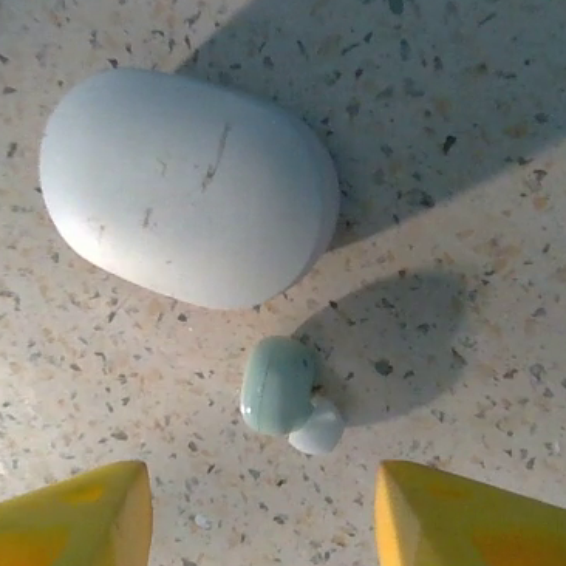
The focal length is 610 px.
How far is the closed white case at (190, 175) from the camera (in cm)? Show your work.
Real size ≈ 4.0 cm
Edges: (154, 290), (219, 87)
Size in pixels = √((219 − 154)² + (290 − 87)²) = 213 px
Depth = focal length × real size ÷ size in pixels = 610 × 4.0 ÷ 213 = 11.5 cm
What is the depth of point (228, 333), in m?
0.140
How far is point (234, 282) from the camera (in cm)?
11.0
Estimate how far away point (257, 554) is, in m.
0.148
